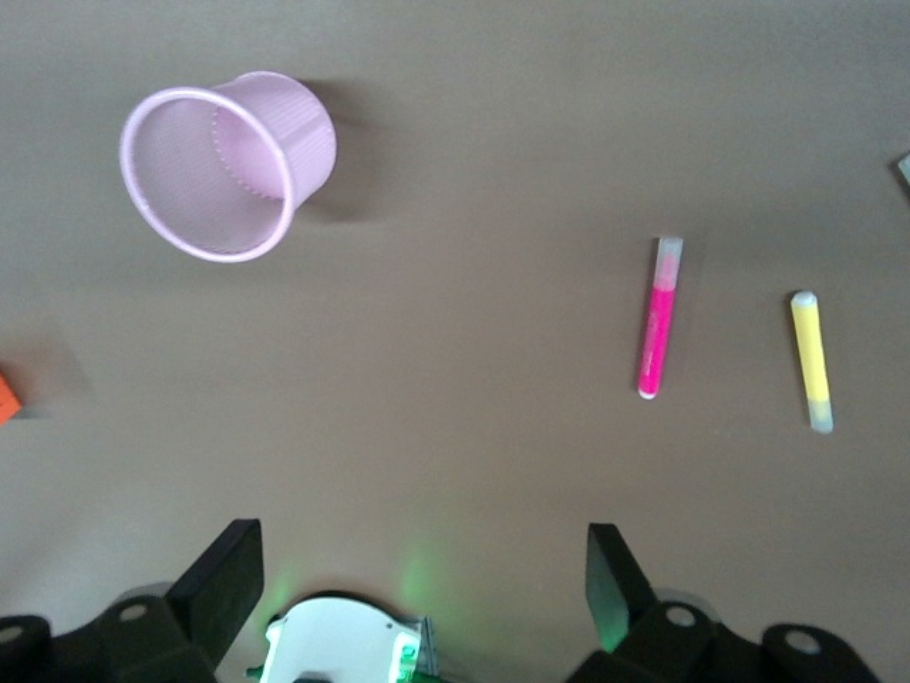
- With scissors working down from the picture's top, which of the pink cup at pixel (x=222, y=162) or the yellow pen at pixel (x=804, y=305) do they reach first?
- the pink cup
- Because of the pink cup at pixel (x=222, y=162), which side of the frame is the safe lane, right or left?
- right
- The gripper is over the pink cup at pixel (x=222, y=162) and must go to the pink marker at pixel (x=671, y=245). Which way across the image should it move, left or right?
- right
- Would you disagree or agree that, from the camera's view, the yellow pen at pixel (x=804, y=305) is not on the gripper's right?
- disagree
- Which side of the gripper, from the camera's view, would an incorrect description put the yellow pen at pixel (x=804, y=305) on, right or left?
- left
